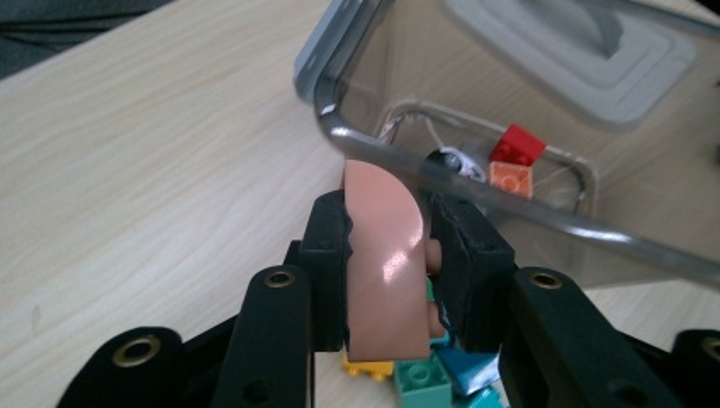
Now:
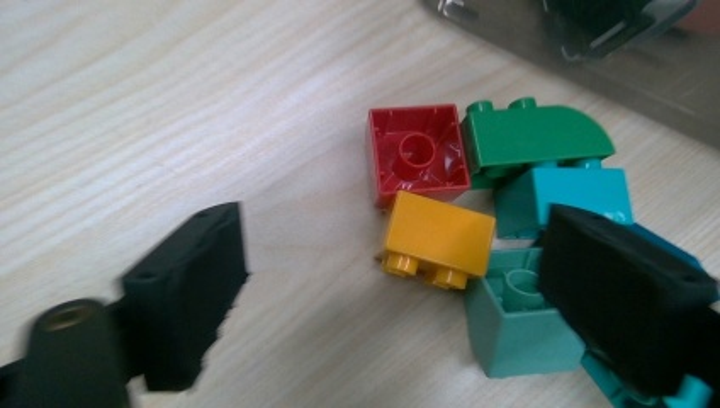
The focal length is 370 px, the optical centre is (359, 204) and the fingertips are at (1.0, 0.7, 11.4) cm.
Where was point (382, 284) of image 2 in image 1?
[346, 381]
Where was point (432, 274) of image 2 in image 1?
[372, 374]
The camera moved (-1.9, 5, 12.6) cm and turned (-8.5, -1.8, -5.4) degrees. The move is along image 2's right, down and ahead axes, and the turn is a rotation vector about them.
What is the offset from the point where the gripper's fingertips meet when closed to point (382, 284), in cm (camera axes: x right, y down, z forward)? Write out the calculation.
Match in image 1: (346, 381)
Lens distortion: small
Corrected for the turn = (346, 381) rotated by (8.5, 1.8, 5.4) degrees = (345, 316)
Disparity in x = 345 - 382 = -37 px
Pixels from centre = 345 - 359 = -14 px
Depth = (focal length * move right - pixels from centre * move ahead) / disparity = (370 * (-1.9) - (-14) * 12.6) / (-37) = (-703 - (-176.4)) / (-37) = -526.6 / (-37) = 14.2 cm
Right of the camera = (x - centre x) * depth / focal length = (382 - 359) * 14.2 / 370 = 0.9 cm
Down from the camera = (y - centre y) * depth / focal length = (284 - 204) * 14.2 / 370 = 3.1 cm
From the fingertips = (right, down, depth) - fingertips = (0.9, 3.1, 14.2) - (1.0, 0.7, 11.4) = (-0.1, 2.4, 2.8) cm
Between the fingers? no
